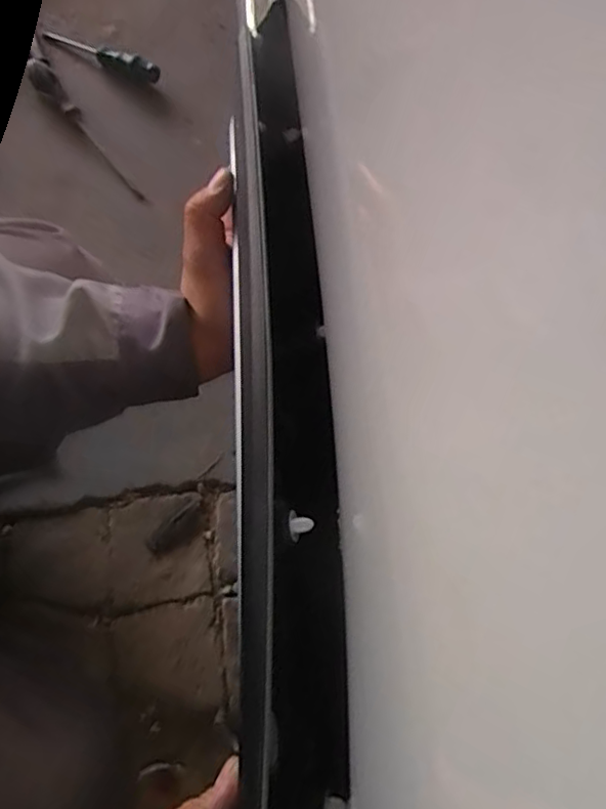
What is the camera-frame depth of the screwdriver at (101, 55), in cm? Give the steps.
Edges: (42, 29), (159, 80)
Real size parallel to the image plane ≈ 19.4 cm
Size in the image = √((159 - 42)² + (80 - 29)²) = 128 px
Focal length ≈ 600 px
Distance from the camera = focal length · real size / size in the image = 600 · 19.4 / 128 = 90.9 cm
